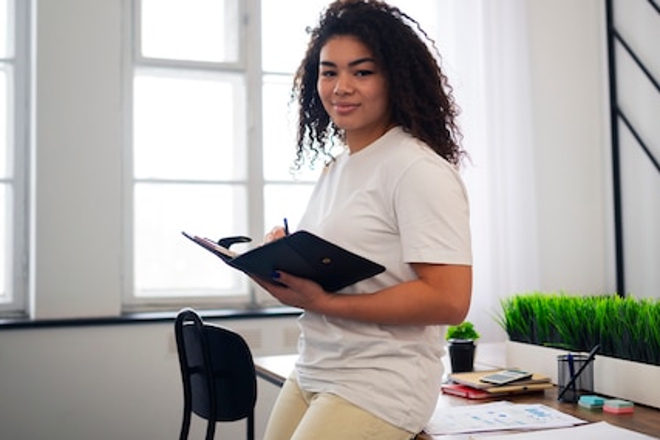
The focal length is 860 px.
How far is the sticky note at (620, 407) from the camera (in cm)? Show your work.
Edges: (602, 405), (634, 408)
Actual size ≈ 6.6 cm
Size in the image = √((634 - 602)² + (408 - 405)²) = 32 px
Distance from the camera = focal length · actual size / size in the image = 860 · 6.6 / 32 = 177.4 cm
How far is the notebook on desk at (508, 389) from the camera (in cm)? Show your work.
Edges: (449, 381), (551, 381)
Actual size ≈ 24.0 cm
Size in the image = 551 - 449 = 102 px
Distance from the camera = focal length · actual size / size in the image = 860 · 24.0 / 102 = 202.4 cm
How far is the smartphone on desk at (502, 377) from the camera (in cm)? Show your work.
Edges: (480, 378), (532, 376)
Actual size ≈ 12.4 cm
Size in the image = √((532 - 480)² + (378 - 376)²) = 52 px
Distance from the camera = focal length · actual size / size in the image = 860 · 12.4 / 52 = 205.1 cm
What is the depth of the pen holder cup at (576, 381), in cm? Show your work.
Edges: (573, 352), (573, 403)
Actual size ≈ 11.4 cm
Size in the image = 403 - 352 = 51 px
Distance from the camera = focal length · actual size / size in the image = 860 · 11.4 / 51 = 192.2 cm
